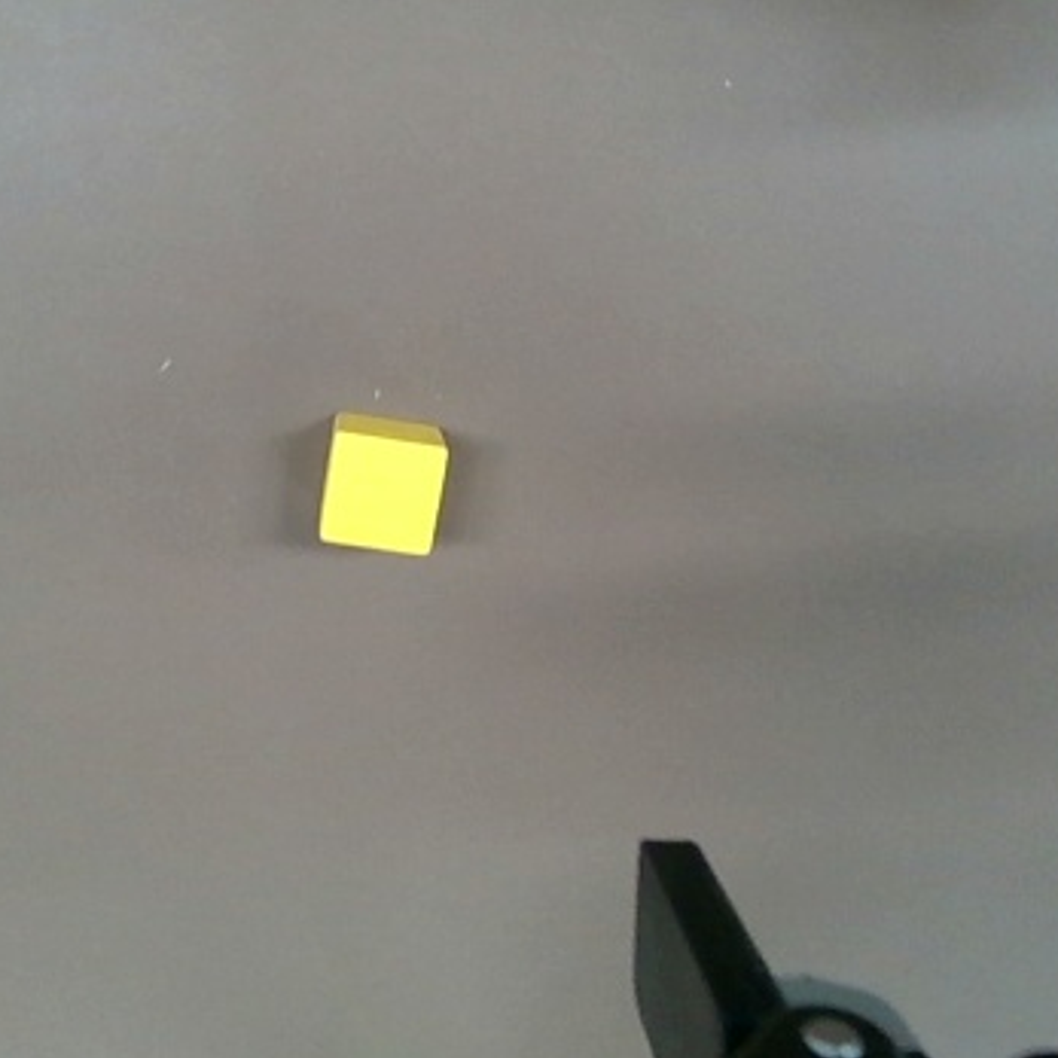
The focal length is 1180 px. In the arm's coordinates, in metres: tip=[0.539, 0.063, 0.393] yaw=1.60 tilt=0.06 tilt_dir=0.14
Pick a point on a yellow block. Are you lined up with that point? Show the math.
Yellow block: at (388, 464)
Where the gripper would land: (341, 440)
Gap right in the image ≈ 0.020 m
Gap up in the image ≈ -0.012 m
Image right, in the arm's axes = (cos(yaw), sin(yaw)) = (cos(1.60), sin(1.60)) = (-0.029, 1.000)
Image up, in the arm's axes = (-sin(yaw), cos(yaw)) = (-1.000, -0.029)
Move = gap right × image right + gap up × image up = 0.020 × (-0.029, 1.000) + (-0.012) × (-1.000, -0.029) = (0.011, 0.020) m
New position = tip + move = (0.539, 0.063) + (0.011, 0.020) = (0.550, 0.083) m
Length of the move = √(0.011² + 0.020²) = 0.023 m
Lined up (within 0.02 m)? 0.023 ≥ 0.02, so no
